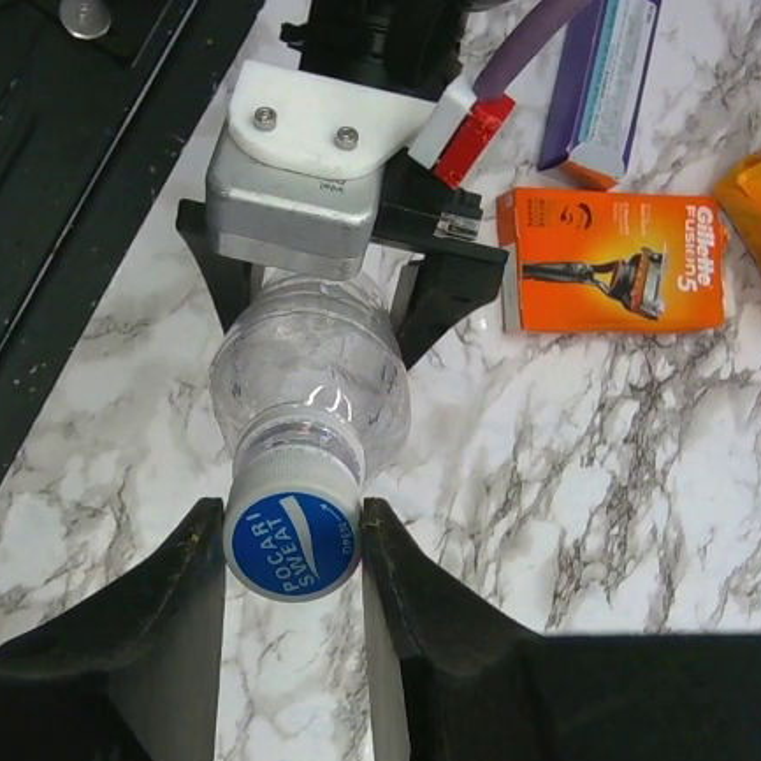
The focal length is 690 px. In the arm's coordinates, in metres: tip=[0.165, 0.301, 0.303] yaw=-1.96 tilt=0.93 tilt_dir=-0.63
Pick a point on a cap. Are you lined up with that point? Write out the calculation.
Cap: pixel (290, 536)
Where the gripper would land if lowered vertically: (296, 516)
Error right in the image ≈ -0.006 m
Error up in the image ≈ -0.001 m
Image right, in the arm's axes = (cos(yaw), sin(yaw)) = (cos(-1.96), sin(-1.96)) = (-0.379, -0.925)
Image up, in the arm's axes = (-sin(yaw), cos(yaw)) = (0.925, -0.379)
Move = error right · image right + error up · image up = -0.006 · (-0.379, -0.925) + (-0.001) · (0.925, -0.379) = (0.001, 0.006) m
Goal = tip + move = (0.165, 0.301) + (0.001, 0.006) = (0.166, 0.307) m
Distance to move = √(0.001² + 0.006²) = 0.006 m
Lined up (within 0.02 m)? 0.006 < 0.02, so yes
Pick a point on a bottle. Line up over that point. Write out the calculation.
Bottle: pixel (310, 387)
Where the gripper would land if lowered vertically: (296, 516)
Error right in the image ≈ 0.011 m
Error up in the image ≈ 0.031 m
Image right, in the arm's axes = (cos(yaw), sin(yaw)) = (cos(-1.96), sin(-1.96)) = (-0.379, -0.925)
Image up, in the arm's axes = (-sin(yaw), cos(yaw)) = (0.925, -0.379)
Move = error right · image right + error up · image up = 0.011 · (-0.379, -0.925) + 0.031 · (0.925, -0.379) = (0.025, -0.022) m
Goal = tip + move = (0.165, 0.301) + (0.025, -0.022) = (0.190, 0.279) m
Distance to move = √(0.025² + (-0.022)²) = 0.033 m
Lined up already (within 0.02 m)? 0.033 ≥ 0.02, so no
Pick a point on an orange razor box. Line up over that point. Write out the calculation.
Orange razor box: pixel (603, 262)
Where the gripper would land if lowered vertically: (296, 516)
Error right in the image ≈ 0.299 m
Error up in the image ≈ 0.141 m
Image right, in the arm's axes = (cos(yaw), sin(yaw)) = (cos(-1.96), sin(-1.96)) = (-0.379, -0.925)
Image up, in the arm's axes = (-sin(yaw), cos(yaw)) = (0.925, -0.379)
Move = error right · image right + error up · image up = 0.299 · (-0.379, -0.925) + 0.141 · (0.925, -0.379) = (0.017, -0.330) m
Goal = tip + move = (0.165, 0.301) + (0.017, -0.330) = (0.182, -0.029) m
Distance to move = √(0.017² + (-0.330)²) = 0.330 m
Lined up already (within 0.02 m)? 0.330 ≥ 0.02, so no
